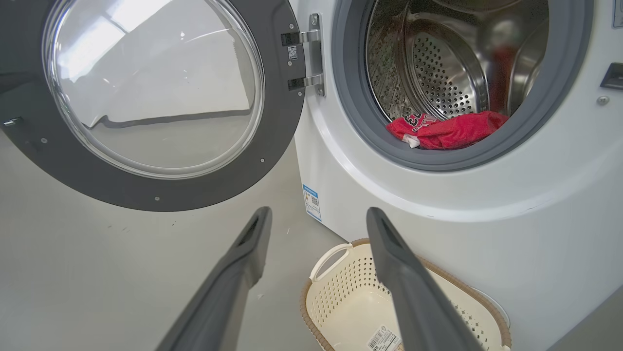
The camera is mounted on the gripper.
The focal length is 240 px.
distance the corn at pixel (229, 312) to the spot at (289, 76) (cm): not in view
pixel of the door hinge: (316, 60)
